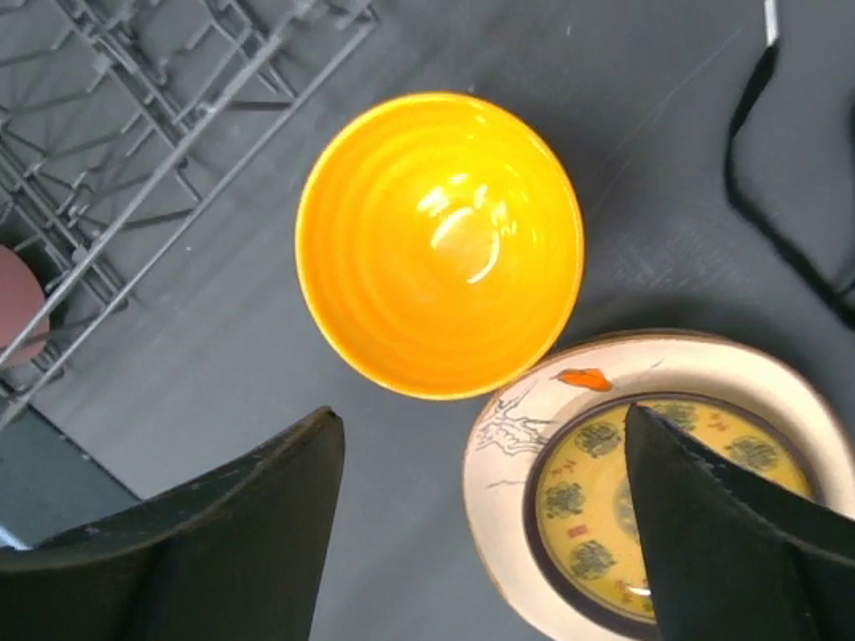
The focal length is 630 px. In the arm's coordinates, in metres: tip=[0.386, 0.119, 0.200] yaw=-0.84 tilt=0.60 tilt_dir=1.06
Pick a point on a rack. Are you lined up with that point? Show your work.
Rack: pixel (133, 55)
Spot straight below the gripper: (548, 299)
Error right in the image: about -0.244 m
Error up in the image: about 0.106 m
Image right, in the arm's axes = (cos(yaw), sin(yaw)) = (cos(-0.84), sin(-0.84)) = (0.667, -0.745)
Image up, in the arm's axes = (-sin(yaw), cos(yaw)) = (0.745, 0.667)
Move = error right * image right + error up * image up = -0.244 * (0.667, -0.745) + 0.106 * (0.745, 0.667) = (-0.084, 0.252) m
Goal = tip + move = (0.386, 0.119) + (-0.084, 0.252) = (0.302, 0.371) m
Length of the move = sqrt((-0.084)^2 + 0.252^2) = 0.266 m
Lined up (within 0.02 m)? 0.266 >= 0.02, so no
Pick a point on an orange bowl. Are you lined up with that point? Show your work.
Orange bowl: pixel (441, 241)
Spot straight below the gripper: (548, 299)
Error right in the image: about -0.057 m
Error up in the image: about 0.016 m
Image right, in the arm's axes = (cos(yaw), sin(yaw)) = (cos(-0.84), sin(-0.84)) = (0.667, -0.745)
Image up, in the arm's axes = (-sin(yaw), cos(yaw)) = (0.745, 0.667)
Move = error right * image right + error up * image up = -0.057 * (0.667, -0.745) + 0.016 * (0.745, 0.667) = (-0.026, 0.053) m
Goal = tip + move = (0.386, 0.119) + (-0.026, 0.053) = (0.360, 0.172) m
Length of the move = sqrt((-0.026)^2 + 0.053^2) = 0.059 m
Lined up (within 0.02 m)? 0.059 >= 0.02, so no
